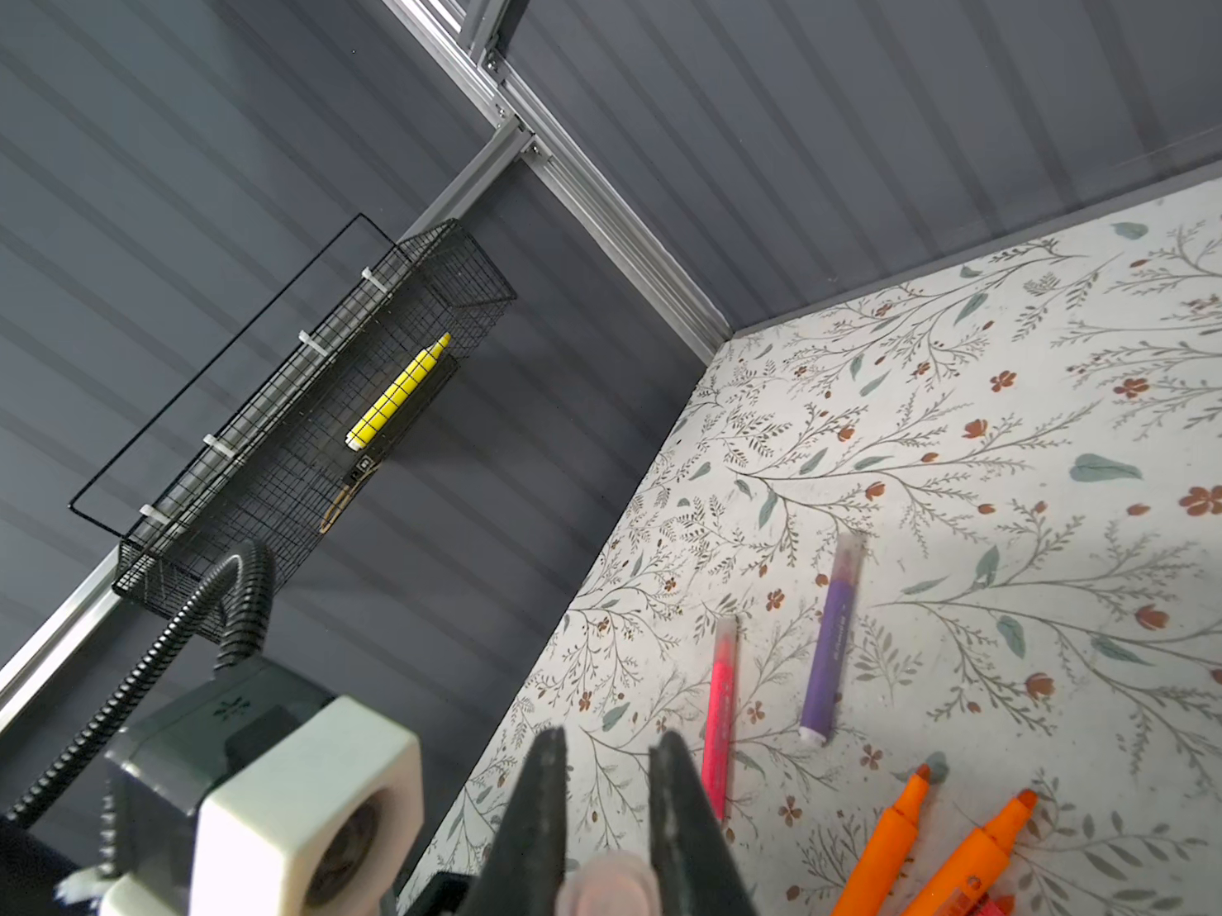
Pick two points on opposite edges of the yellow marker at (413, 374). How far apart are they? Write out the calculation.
Physical span ≈ 12.4 cm
Edges: (349, 448), (449, 334)
Span in pixels = √((449 - 349)² + (448 - 334)²) = 152 px
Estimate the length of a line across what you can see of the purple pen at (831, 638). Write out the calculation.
Physical span ≈ 13.3 cm
Edges: (813, 743), (850, 531)
Span in pixels = √((850 - 813)² + (743 - 531)²) = 215 px
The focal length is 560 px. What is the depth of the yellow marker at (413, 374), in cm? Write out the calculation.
Depth = focal length · physical span / span in pixels = 560 · 12.4 / 152 = 45.7 cm
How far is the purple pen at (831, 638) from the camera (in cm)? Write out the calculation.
Depth = focal length · physical span / span in pixels = 560 · 13.3 / 215 = 34.6 cm
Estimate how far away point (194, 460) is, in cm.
51.7
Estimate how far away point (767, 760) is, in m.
0.34
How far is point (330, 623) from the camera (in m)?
0.57
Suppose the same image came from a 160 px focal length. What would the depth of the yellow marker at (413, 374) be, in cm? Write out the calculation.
Depth = focal length · physical span / span in pixels = 160 · 12.4 / 152 = 13.1 cm
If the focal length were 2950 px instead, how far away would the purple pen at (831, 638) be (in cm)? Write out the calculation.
Depth = focal length · physical span / span in pixels = 2950 · 13.3 / 215 = 182.5 cm
